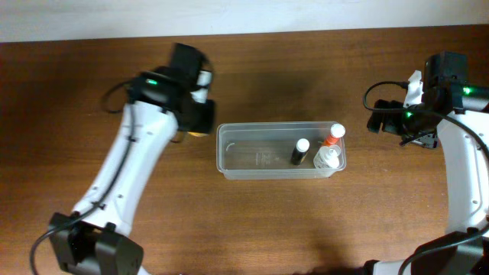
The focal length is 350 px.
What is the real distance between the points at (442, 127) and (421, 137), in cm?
17.5
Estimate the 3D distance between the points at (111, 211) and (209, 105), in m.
0.313
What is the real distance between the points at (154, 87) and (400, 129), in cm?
47.3
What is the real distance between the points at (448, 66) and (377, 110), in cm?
16.0
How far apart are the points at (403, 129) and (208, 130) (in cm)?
37.8
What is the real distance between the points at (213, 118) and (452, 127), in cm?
40.1
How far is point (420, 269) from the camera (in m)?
0.473
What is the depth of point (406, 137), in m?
0.681
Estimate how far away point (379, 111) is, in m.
0.705
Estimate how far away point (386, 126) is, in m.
0.681
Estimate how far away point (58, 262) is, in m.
0.453
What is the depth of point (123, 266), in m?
0.438
